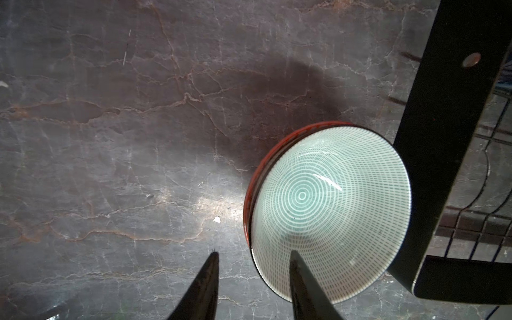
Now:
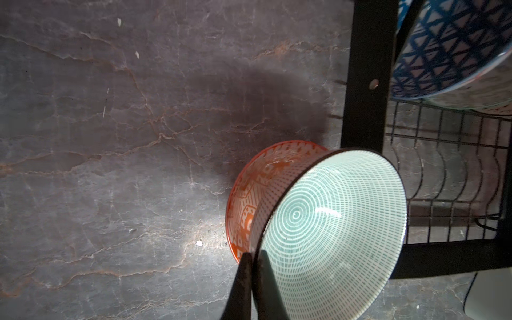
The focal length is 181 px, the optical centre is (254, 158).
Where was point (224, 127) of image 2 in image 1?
[259, 95]
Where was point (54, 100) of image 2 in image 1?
[69, 37]
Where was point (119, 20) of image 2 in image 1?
out of view
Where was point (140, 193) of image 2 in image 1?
[160, 158]
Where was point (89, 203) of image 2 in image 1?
[106, 161]
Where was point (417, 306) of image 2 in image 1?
[433, 317]
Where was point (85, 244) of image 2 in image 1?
[102, 203]
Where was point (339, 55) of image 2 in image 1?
[415, 18]
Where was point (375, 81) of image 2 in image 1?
[476, 55]
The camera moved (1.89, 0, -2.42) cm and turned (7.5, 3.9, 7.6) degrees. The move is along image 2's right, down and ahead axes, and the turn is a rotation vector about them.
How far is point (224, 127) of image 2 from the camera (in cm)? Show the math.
Same point in image 1: (259, 95)
Lens distortion: small
With the camera's turn undone = (259, 95) rotated by (-7.5, -3.9, -7.6) degrees = (240, 121)
Parallax in x = 240 − 224 = 16 px
Pixels from centre = 240 − 254 = -14 px
Depth = (focal length × move right − pixels from centre × move ahead) / parallax = (181 × 1.89 − (-14) × (-2.42)) / 16 = (342.09 − 33.88) / 16 = 308.21 / 16 = 19.3 cm
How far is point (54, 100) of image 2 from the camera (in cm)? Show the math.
Same point in image 1: (69, 37)
Lens distortion: small, but non-square pixels can throw off triangulation
Depth ≈ 15.6 cm
